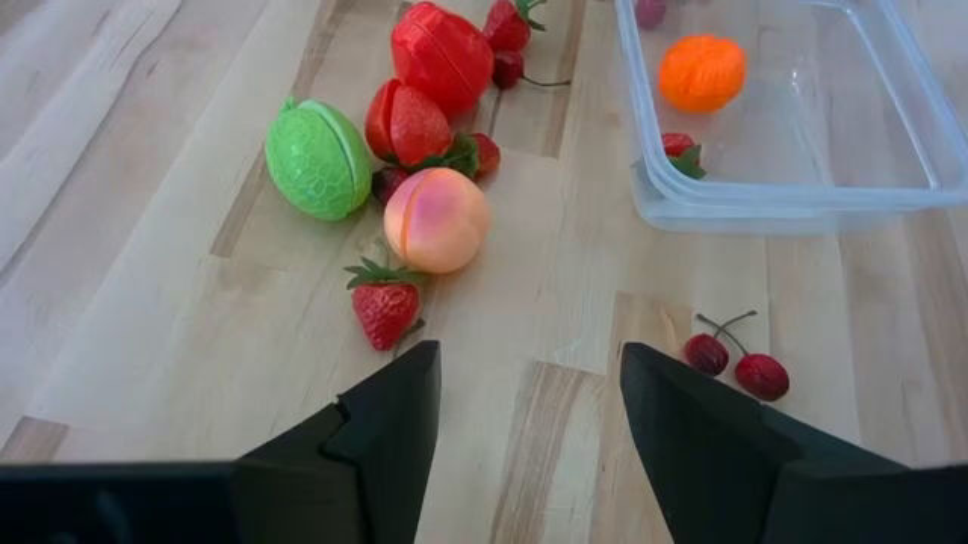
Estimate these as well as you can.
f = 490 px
Input: Looking at this image, is the strawberry at (384,289) placed to the right or the left of the orange ball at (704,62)?
Output: Left.
Input: Which way must the green fruit at (318,157) move to reach the orange ball, left or right?
Output: Right.
Input: In the image, which vertical direction moves the gripper toward the green fruit at (318,157)?
Output: Up.
Input: In the image, is the green fruit at (318,157) down or up with respect to the strawberry at (384,289)?
Output: Up.
Input: In the camera image, is the orange ball up or down from the strawberry at (384,289)?
Output: Up.
